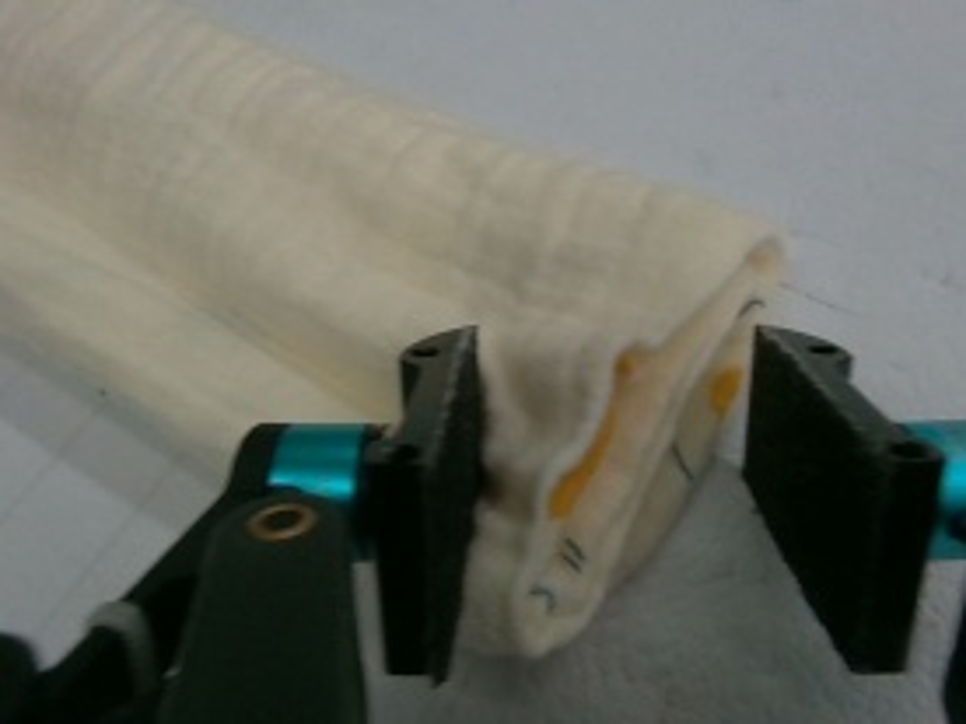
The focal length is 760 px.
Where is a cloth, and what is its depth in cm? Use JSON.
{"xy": [180, 208], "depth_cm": 11.5}
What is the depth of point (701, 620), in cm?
9.9
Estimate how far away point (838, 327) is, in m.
0.118
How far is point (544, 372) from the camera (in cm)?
8.7
